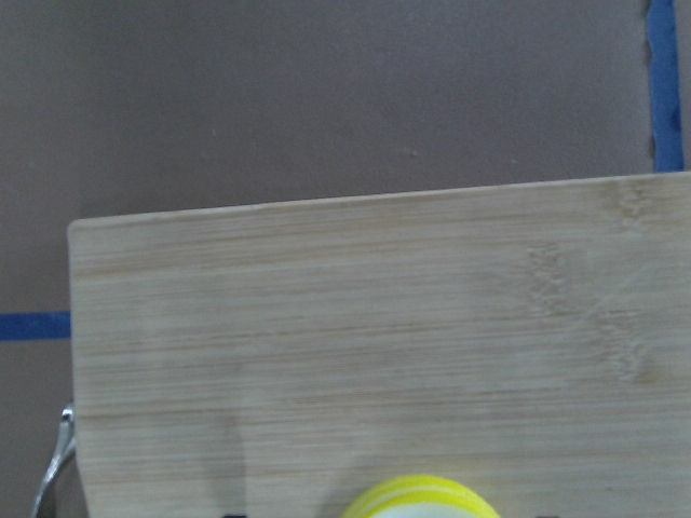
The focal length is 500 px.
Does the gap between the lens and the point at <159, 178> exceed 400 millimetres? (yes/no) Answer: No
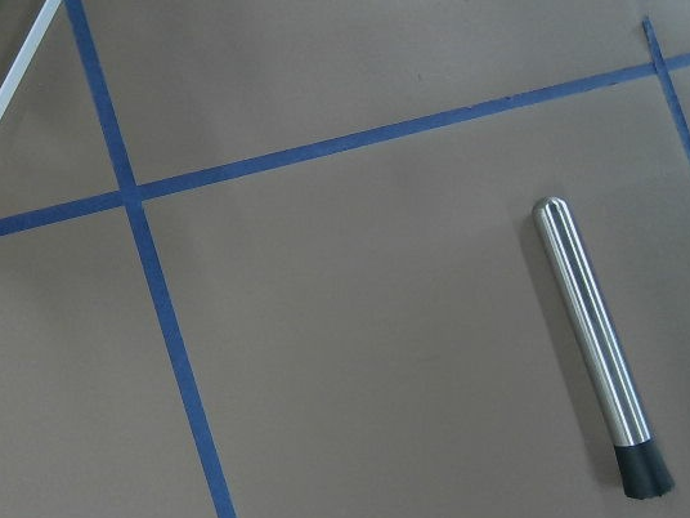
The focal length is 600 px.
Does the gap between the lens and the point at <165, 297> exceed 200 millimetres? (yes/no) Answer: Yes
